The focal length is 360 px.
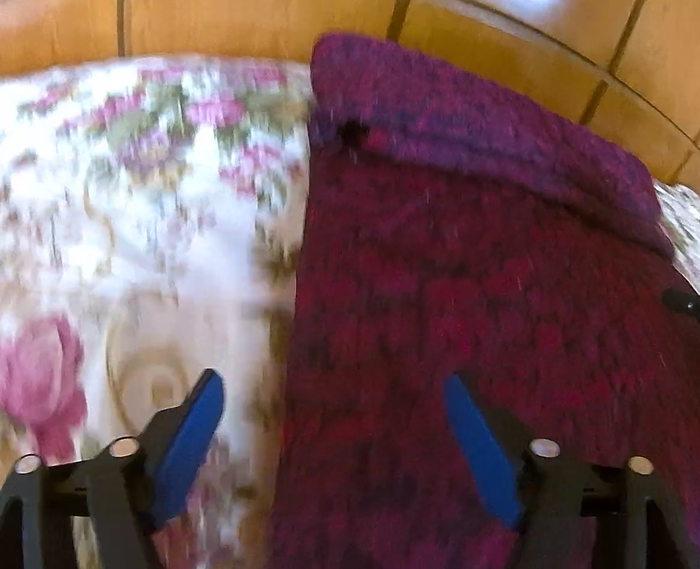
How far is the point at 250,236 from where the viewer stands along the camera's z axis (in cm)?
19.1

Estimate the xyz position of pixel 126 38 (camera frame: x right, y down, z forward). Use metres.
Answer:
(-0.316, -0.353, 0.360)

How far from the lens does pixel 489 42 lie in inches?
16.54

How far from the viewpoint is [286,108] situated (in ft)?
0.95

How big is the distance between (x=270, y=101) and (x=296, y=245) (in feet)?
0.60

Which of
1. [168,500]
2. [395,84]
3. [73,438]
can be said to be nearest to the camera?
[168,500]

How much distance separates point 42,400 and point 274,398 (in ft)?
0.33

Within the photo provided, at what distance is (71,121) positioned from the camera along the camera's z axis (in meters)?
0.23

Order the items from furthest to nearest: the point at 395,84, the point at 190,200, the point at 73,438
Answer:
the point at 395,84 > the point at 190,200 > the point at 73,438

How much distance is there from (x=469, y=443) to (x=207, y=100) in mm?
322

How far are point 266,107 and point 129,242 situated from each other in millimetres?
185

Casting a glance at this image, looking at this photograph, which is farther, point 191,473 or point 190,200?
point 190,200

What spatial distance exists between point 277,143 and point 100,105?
0.609 feet

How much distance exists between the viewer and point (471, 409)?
92 mm

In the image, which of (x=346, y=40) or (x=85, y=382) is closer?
(x=85, y=382)

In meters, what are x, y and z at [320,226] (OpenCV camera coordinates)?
(-0.016, -0.031, 0.193)

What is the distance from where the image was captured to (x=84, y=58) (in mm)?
360

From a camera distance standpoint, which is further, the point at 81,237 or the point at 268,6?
the point at 268,6

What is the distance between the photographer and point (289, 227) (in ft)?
0.66

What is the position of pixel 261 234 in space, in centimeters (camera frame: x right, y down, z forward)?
(-4.8, -2.7, 19.3)

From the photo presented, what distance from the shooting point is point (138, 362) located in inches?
5.08

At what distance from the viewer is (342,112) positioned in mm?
228

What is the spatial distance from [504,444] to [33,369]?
0.18 m
